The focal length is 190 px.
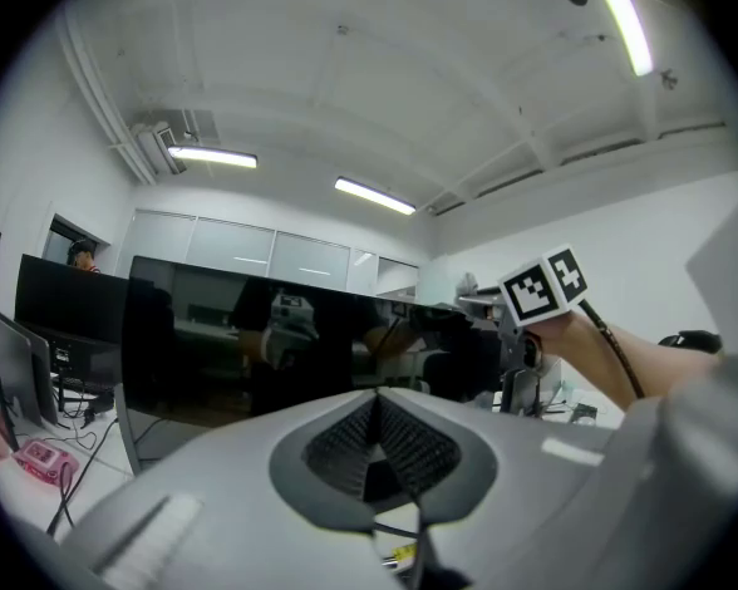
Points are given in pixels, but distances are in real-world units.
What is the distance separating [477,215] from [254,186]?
11.907 feet

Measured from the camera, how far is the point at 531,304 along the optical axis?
0.17m

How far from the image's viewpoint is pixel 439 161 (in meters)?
2.45

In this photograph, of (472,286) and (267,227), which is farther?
(267,227)

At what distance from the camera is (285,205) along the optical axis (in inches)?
102.50

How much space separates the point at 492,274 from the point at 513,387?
88.42 inches

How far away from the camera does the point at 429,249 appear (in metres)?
3.76

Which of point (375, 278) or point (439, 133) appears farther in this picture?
point (375, 278)

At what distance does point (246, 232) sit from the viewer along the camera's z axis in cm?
233.3

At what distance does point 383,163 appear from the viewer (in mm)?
2698

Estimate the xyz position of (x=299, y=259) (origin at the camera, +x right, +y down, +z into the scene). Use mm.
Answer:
(-1008, -522, 2634)

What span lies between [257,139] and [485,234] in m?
3.83

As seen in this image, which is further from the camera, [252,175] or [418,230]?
[418,230]

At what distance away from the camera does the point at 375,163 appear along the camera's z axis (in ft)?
8.90

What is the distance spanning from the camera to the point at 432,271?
3.20 m

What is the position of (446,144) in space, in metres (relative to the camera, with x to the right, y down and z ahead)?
(1.065, -2.087, 2.128)

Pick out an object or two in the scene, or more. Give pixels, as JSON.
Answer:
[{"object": "screen", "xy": [280, 345]}]

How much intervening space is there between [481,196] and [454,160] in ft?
2.79
